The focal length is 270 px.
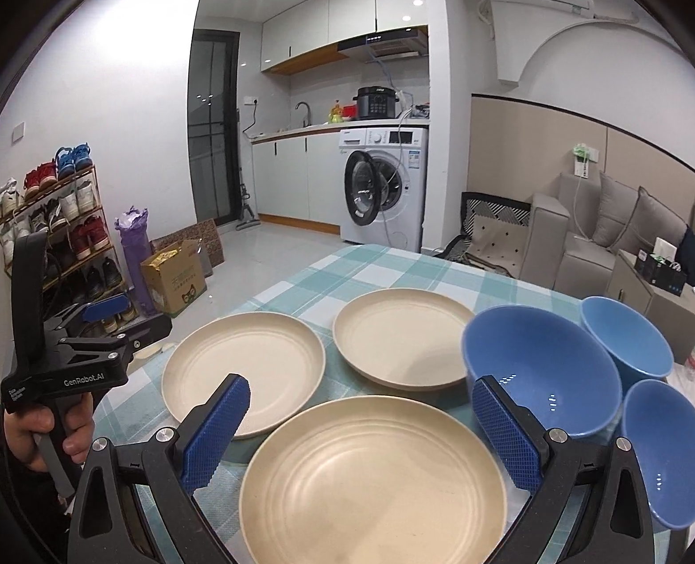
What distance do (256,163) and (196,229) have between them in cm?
120.2

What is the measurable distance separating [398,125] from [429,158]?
29.0cm

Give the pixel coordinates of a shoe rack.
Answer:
(59,225)

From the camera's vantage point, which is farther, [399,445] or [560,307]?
[560,307]

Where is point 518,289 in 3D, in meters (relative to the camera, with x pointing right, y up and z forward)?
(0.328, -0.010, 0.447)

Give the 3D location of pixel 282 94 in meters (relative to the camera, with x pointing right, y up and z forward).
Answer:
(-0.724, 2.064, 2.389)

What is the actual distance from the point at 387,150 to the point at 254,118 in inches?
65.21

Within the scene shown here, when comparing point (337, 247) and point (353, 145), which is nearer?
point (353, 145)

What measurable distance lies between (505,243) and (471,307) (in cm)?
173.4

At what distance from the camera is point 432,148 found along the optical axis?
1389mm

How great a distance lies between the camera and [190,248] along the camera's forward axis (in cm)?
126.4

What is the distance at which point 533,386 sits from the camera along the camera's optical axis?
221 mm

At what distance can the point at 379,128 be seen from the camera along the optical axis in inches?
58.86

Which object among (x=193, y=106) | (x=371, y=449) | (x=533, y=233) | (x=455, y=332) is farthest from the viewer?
(x=193, y=106)

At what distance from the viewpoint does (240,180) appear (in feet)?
7.901

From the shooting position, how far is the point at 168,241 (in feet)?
4.699

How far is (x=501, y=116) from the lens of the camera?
1.433 meters

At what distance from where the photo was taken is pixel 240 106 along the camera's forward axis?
2.106 metres
